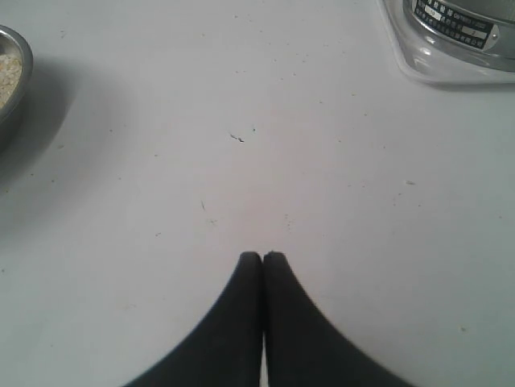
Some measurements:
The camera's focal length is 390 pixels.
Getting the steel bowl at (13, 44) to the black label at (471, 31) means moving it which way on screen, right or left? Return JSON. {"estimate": "right"}
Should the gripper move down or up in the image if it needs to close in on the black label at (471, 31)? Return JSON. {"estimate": "up"}
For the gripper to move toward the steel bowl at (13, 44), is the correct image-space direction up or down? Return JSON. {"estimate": "up"}
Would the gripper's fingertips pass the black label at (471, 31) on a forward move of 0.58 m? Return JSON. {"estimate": true}
